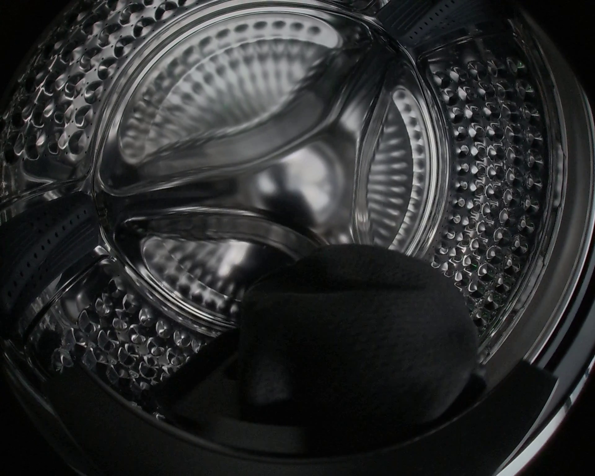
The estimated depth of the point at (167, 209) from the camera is 0.144 m.
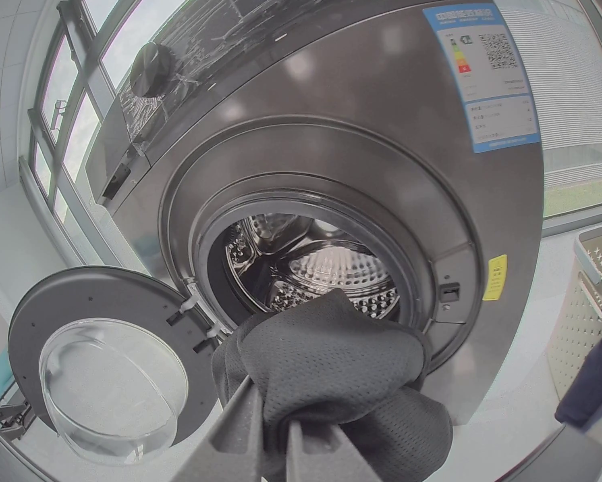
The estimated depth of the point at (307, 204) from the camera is 0.194 m.
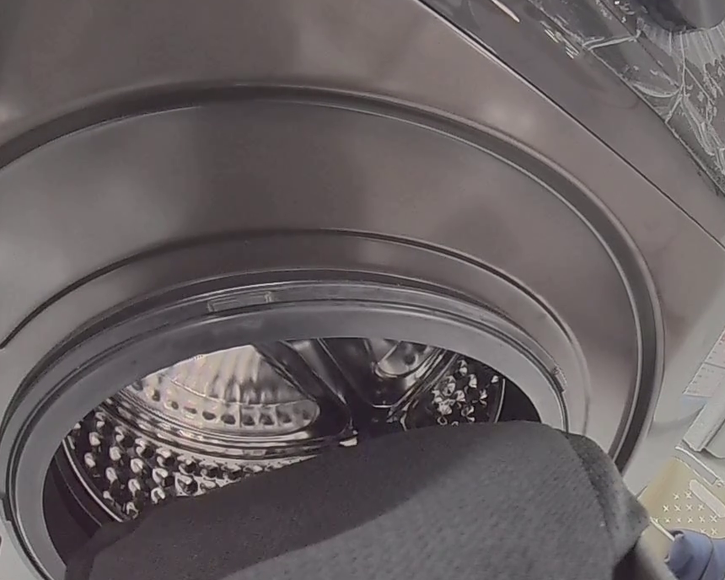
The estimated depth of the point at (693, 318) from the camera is 0.231 m.
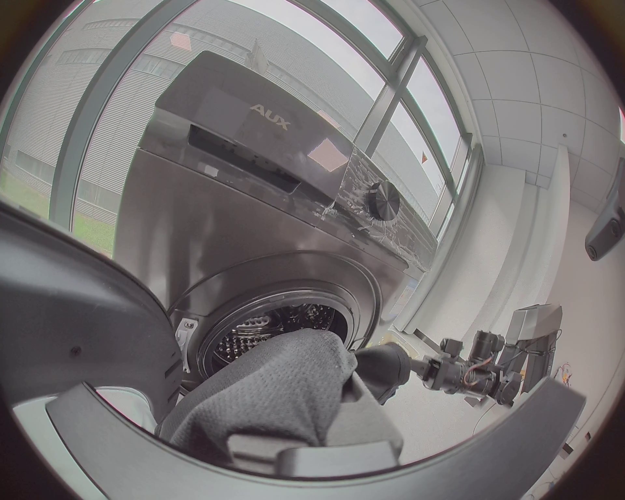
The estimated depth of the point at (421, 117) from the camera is 1.082 m.
